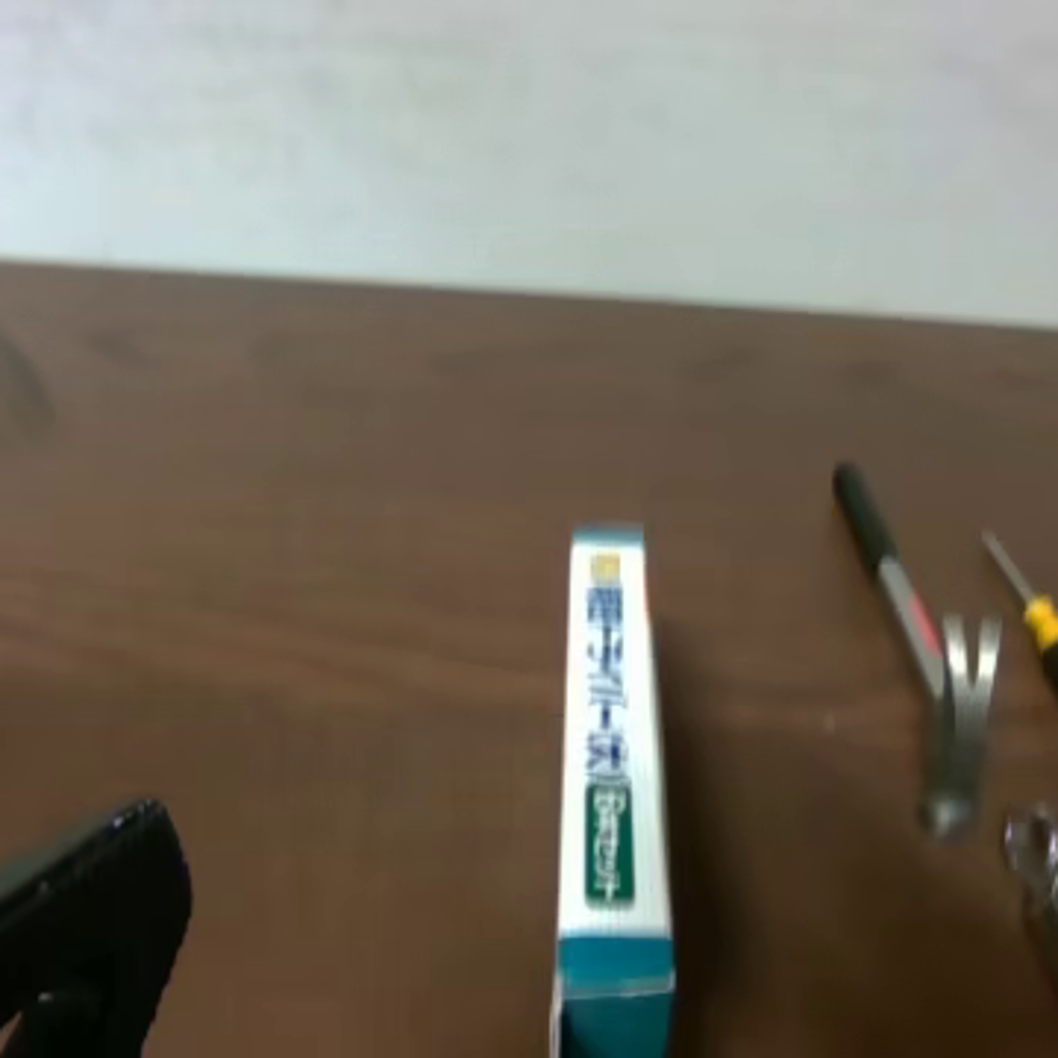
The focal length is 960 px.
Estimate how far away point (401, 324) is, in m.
0.544
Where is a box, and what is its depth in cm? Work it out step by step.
Location: (615, 900)
Edge pixels: (565, 790), (662, 794)
Size in the image = √((662 − 565)² + (794 − 790)²) = 97 px
Physical size ≈ 1.8 cm
Distance from the camera = focal length × physical size / size in the image = 960 × 1.8 / 97 = 17.8 cm
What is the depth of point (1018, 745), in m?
0.304
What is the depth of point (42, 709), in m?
0.301
